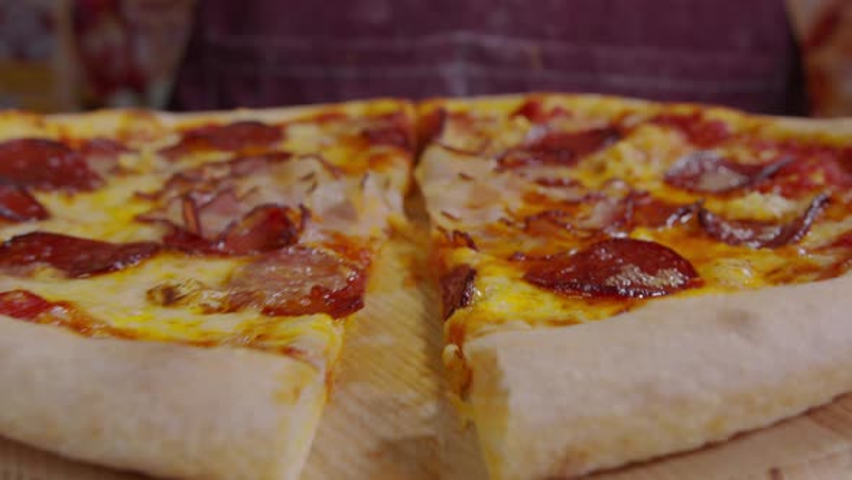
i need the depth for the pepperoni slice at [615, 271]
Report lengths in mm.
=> 342mm
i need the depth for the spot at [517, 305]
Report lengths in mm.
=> 335mm
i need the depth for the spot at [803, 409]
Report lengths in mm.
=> 308mm
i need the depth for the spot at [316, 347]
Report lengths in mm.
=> 314mm
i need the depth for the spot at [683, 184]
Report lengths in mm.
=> 419mm
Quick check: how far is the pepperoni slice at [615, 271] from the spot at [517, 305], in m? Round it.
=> 0.03m
